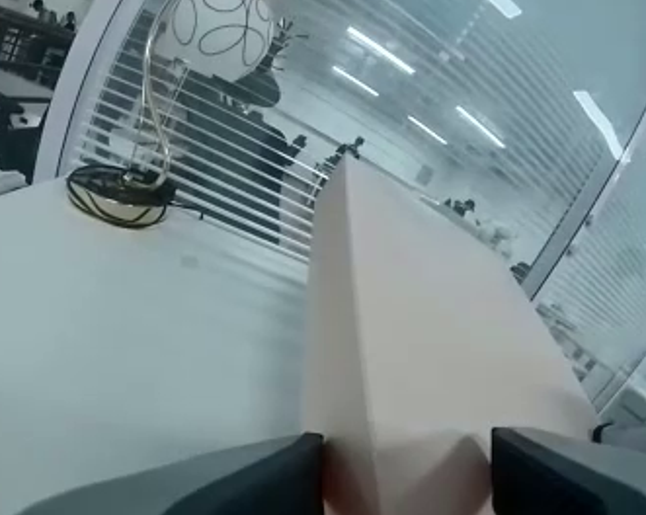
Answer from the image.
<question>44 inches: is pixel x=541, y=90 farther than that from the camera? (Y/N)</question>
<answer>N</answer>
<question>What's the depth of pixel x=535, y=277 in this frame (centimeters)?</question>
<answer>65.3 centimeters</answer>
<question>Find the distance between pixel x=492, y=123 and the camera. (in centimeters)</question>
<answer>53.9 centimeters</answer>
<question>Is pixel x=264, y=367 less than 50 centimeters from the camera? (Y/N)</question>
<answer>Y</answer>
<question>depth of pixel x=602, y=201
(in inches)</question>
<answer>22.0 inches</answer>
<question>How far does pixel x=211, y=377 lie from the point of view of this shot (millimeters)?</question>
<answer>245 millimeters</answer>
